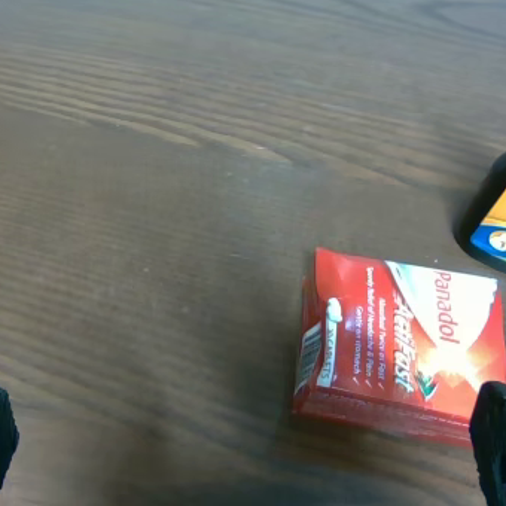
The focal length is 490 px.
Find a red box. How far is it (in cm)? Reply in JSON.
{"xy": [401, 334], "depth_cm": 20.0}
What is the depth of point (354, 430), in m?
0.208
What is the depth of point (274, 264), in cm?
26.1
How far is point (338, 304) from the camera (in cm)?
20.7
